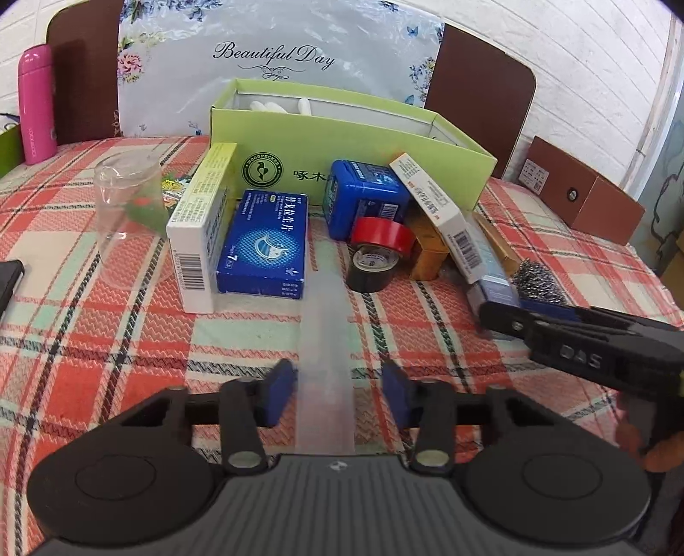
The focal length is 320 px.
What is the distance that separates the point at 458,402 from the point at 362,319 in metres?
0.119

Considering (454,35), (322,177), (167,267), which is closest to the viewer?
(167,267)

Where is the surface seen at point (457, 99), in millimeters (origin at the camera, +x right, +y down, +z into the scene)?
(199, -315, 431)

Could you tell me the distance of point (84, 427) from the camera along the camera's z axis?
10.9 centimetres

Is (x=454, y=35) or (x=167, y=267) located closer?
(x=167, y=267)

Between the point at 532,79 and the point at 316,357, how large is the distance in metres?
0.604

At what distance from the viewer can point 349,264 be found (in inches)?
8.85

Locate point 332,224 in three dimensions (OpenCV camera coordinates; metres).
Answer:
(-0.004, -0.053, 0.256)

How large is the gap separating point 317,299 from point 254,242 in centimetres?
5.9

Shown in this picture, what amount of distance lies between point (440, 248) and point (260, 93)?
0.956 feet

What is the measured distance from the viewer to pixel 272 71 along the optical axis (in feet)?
1.219

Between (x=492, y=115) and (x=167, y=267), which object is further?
(x=492, y=115)

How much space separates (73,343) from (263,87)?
0.346m

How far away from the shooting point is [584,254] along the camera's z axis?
1.287 ft

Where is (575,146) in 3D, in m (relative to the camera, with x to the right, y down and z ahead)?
(0.547, -0.330, 0.523)

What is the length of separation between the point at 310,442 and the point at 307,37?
0.472 metres

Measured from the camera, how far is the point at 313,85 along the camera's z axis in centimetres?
33.9

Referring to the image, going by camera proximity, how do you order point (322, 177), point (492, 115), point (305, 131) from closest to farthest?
point (305, 131)
point (322, 177)
point (492, 115)

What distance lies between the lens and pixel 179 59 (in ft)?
1.059

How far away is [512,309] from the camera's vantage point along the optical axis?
0.178 m

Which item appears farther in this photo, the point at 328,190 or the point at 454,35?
the point at 454,35

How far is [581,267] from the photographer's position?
360 millimetres

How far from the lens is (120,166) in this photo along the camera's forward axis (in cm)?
14.9
